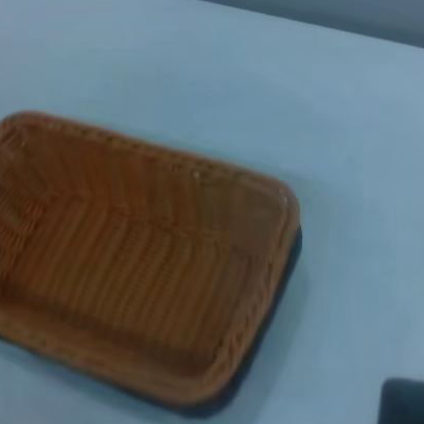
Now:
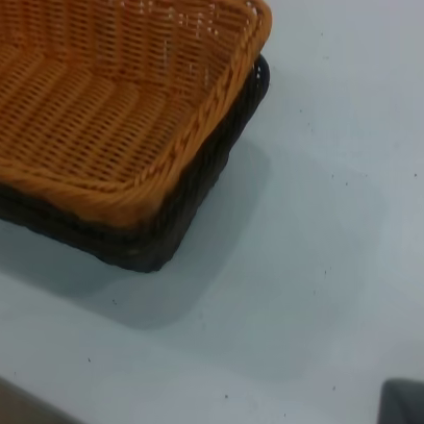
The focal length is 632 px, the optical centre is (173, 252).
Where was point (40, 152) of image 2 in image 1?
[116, 310]
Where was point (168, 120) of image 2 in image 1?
[218, 265]
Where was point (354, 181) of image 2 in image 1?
[383, 315]
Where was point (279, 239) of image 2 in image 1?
[323, 375]
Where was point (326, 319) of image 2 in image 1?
out of view
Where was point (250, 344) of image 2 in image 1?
out of view
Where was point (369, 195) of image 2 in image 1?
[397, 327]
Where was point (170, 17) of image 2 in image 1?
[212, 191]
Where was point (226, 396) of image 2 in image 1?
out of view
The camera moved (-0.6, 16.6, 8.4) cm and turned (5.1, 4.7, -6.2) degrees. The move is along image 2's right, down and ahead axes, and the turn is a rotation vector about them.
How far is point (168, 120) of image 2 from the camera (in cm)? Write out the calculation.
In image 1: (218, 265)
Lens distortion: small
With the camera's turn undone = (218, 265) rotated by (-5.1, -4.7, 6.2) degrees = (162, 323)
Shift in y = 323 - 120 = 203 px
Pixels from centre = 323 - 252 = 71 px
Depth = (focal length × move down - pixels from centre × move ahead) / shift = (632 × 16.6 - 71 × 8.4) / 203 = (10491.2 - 596.4) / 203 = 9894.8 / 203 = 48.7 cm
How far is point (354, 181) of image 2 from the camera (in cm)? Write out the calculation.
In image 1: (383, 315)
Lens distortion: small
With the camera's turn undone = (383, 315) rotated by (-5.1, -4.7, 6.2) degrees = (319, 390)
Shift in y = 390 - 181 = 209 px
Pixels from centre = 390 - 252 = 138 px
Depth = (focal length × move down - pixels from centre × move ahead) / shift = (632 × 16.6 - 138 × 8.4) / 209 = (10491.2 - 1159.2) / 209 = 9332 / 209 = 44.7 cm
